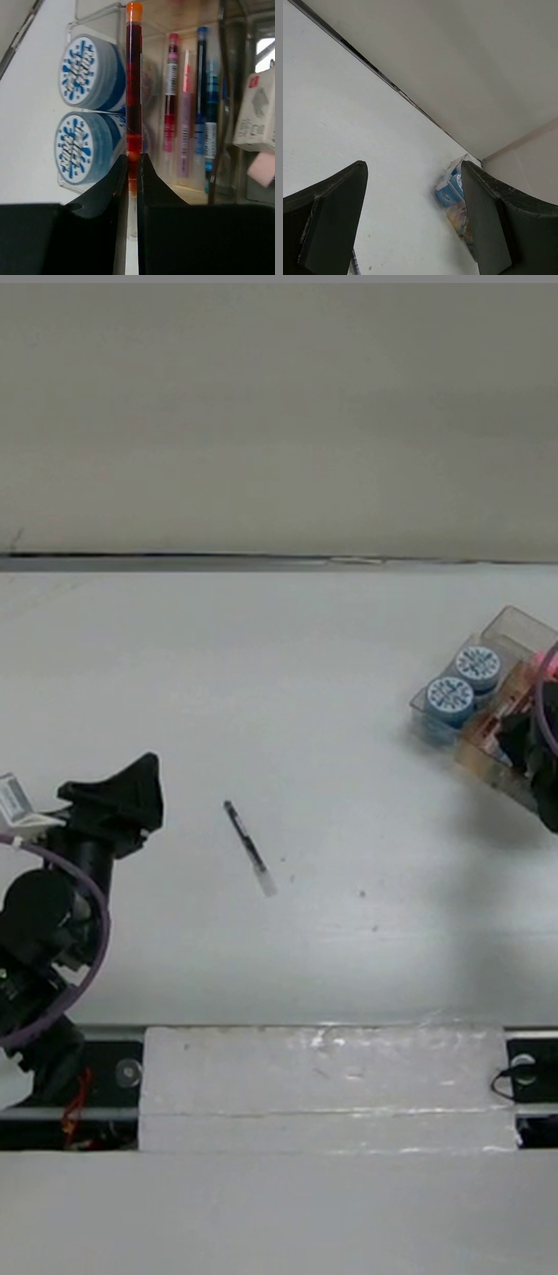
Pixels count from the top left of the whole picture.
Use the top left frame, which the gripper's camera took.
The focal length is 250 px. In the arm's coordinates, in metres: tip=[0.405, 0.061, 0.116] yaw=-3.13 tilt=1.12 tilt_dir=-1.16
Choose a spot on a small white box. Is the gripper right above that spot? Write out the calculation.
Small white box: pixel (261, 107)
Spot straight below the gripper: (201, 156)
Error right in the picture ~ 0.060 m
Error up in the picture ~ 0.032 m
Picture right, in the arm's axes = (cos(yaw), sin(yaw)) = (cos(-3.13), sin(-3.13)) = (-1.000, -0.012)
Picture up, in the arm's axes = (-sin(yaw), cos(yaw)) = (0.012, -1.000)
Move = error right * picture right + error up * picture up = 0.060 * (-1.000, -0.012) + 0.032 * (0.012, -1.000) = (-0.060, -0.033) m
Target = tip + move = (0.405, 0.061) + (-0.060, -0.033) = (0.345, 0.028) m
Length of the move = sqrt((-0.060)**2 + (-0.033)**2) = 0.068 m
Lined up (within 0.02 m)? 0.068 >= 0.02, so no
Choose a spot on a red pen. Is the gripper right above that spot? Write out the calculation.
Red pen: pixel (133, 70)
Spot straight below the gripper: (201, 156)
Error right in the picture ~ 0.022 m, ignoring height (the point only appears left of the landing spot because of the viewpoint)
Error up in the picture ~ 0.045 m
Picture right, in the arm's axes = (cos(yaw), sin(yaw)) = (cos(-3.13), sin(-3.13)) = (-1.000, -0.012)
Picture up, in the arm's axes = (-sin(yaw), cos(yaw)) = (0.012, -1.000)
Move = error right * picture right + error up * picture up = 0.022 * (-1.000, -0.012) + 0.045 * (0.012, -1.000) = (-0.021, -0.045) m
Target = tip + move = (0.405, 0.061) + (-0.021, -0.045) = (0.384, 0.016) m
Length of the move = sqrt((-0.021)**2 + (-0.045)**2) = 0.050 m
Lined up (within 0.02 m)? 0.050 >= 0.02, so no
